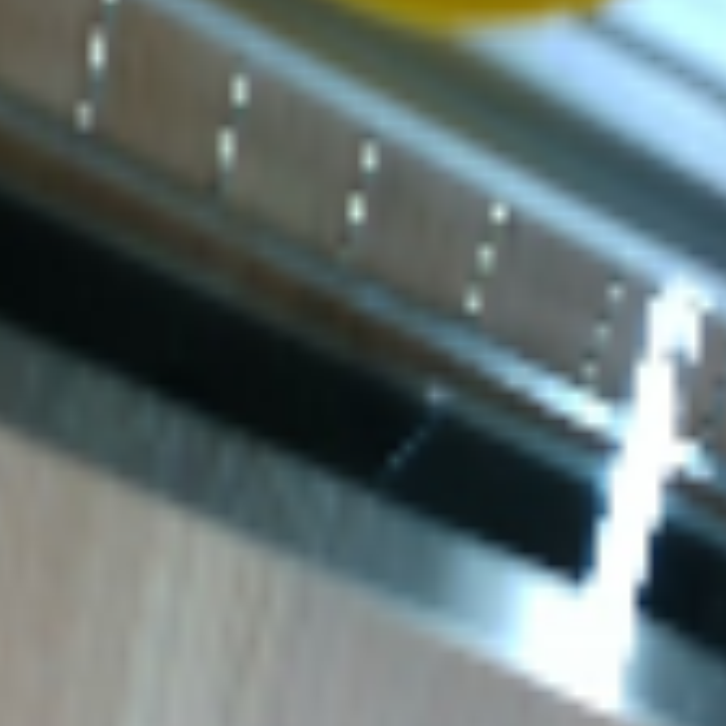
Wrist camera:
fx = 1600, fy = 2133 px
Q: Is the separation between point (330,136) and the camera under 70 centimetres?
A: Yes
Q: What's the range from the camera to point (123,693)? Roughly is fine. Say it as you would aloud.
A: Thirty-five centimetres
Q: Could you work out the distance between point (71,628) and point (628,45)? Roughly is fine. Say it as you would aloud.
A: Fifteen centimetres
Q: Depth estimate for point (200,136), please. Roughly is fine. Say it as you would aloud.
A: Twenty-nine centimetres
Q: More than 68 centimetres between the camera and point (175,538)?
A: No
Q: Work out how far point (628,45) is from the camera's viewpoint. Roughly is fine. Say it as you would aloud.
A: Twenty-six centimetres
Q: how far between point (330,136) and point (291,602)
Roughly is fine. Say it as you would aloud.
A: Eight centimetres
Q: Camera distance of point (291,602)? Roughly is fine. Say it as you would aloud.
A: Thirty-four centimetres
